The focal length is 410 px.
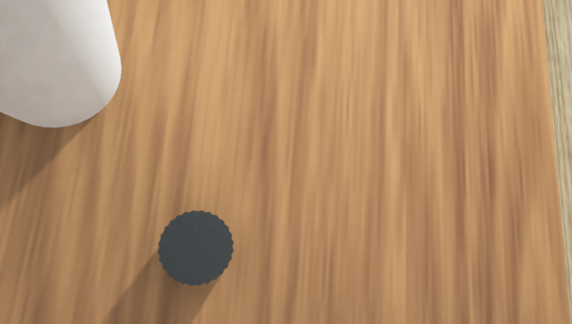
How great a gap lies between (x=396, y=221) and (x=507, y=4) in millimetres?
155

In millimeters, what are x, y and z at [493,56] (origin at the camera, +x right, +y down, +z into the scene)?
(121, -62, 237)

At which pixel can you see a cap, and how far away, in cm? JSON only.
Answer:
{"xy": [195, 248], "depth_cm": 16.6}

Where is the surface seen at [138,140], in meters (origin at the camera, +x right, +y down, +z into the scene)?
(-0.070, -0.010, 0.194)

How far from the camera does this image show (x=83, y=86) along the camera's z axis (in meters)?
0.160

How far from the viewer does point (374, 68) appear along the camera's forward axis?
0.223 meters

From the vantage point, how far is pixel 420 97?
0.223 meters

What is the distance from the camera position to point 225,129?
0.662 ft

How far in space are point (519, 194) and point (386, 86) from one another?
0.092 metres

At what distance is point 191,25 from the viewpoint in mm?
211

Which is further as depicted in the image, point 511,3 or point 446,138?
point 511,3

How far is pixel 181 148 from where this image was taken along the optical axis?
19.6cm

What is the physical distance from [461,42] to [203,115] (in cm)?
15.4

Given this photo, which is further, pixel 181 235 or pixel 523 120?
pixel 523 120

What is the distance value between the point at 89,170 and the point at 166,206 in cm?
3.9

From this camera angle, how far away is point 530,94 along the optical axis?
0.773ft

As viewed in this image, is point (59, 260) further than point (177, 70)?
No

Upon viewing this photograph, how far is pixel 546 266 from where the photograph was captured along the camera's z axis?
0.213 meters
